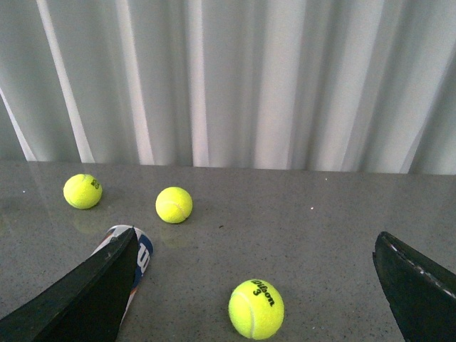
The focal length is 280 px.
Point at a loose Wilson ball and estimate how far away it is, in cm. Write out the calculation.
Position in the image: (255, 308)
Endpoints: (228, 309), (284, 309)
Size in the image = 284 - 228 = 56 px
Actual size ≈ 6.8 cm
Depth = focal length * actual size / size in the image = 280 * 6.8 / 56 = 34.0 cm
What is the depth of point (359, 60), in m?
0.59
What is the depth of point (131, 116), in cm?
68.8
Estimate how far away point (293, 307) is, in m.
0.39
